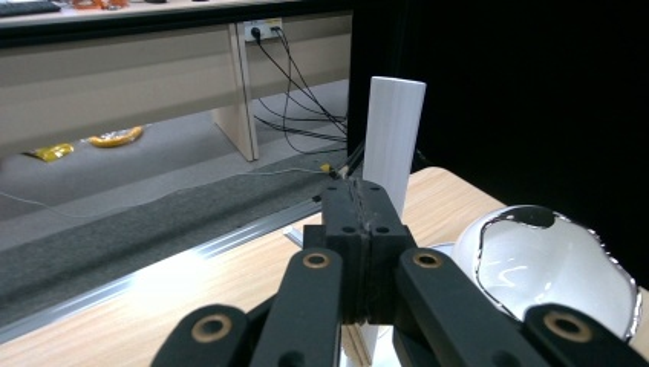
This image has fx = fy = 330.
<question>Who is nearer to the camera, point (x=143, y=289) or the point @ (x=392, y=138)? Tell me briefly.</question>
<answer>The point @ (x=392, y=138) is closest.</answer>
<question>Please report the distance between the lens and the bowl @ (x=551, y=265). Tell me briefly.</question>
<answer>Approximately 30.1 centimeters.</answer>
<question>Please verify whether the lens is less than 40 centimeters from point (x=39, y=308).</question>
<answer>no</answer>
<question>Guess how far point (x=167, y=243) is from the lens. Tell me briefly.</question>
<answer>Close to 131.2 centimeters.</answer>
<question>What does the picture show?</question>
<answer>A black robot gripper is over a light wooden table with a tall white cylinder and a shiny white rounded object, with cables and a desk in the background.</answer>
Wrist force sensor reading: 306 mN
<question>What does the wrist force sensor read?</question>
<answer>The wrist force sensor reads 306 mN.</answer>
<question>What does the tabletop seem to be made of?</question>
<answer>Light-coloured wood</answer>
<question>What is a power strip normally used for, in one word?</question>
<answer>Electricity</answer>
